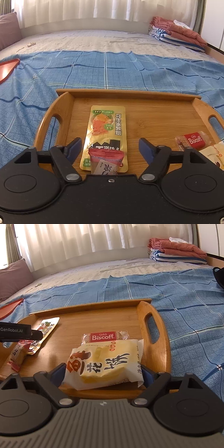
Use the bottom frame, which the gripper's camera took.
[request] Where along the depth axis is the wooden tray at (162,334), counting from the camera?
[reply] Depth: 18.3 centimetres.
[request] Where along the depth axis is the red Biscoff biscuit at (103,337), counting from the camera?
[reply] Depth: 22.7 centimetres.
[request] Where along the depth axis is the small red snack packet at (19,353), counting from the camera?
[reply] Depth: 19.9 centimetres.
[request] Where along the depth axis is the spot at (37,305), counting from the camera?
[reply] Depth: 46.9 centimetres.
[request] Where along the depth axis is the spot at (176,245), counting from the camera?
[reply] Depth: 82.3 centimetres.
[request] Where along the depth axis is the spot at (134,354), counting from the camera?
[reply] Depth: 13.5 centimetres.
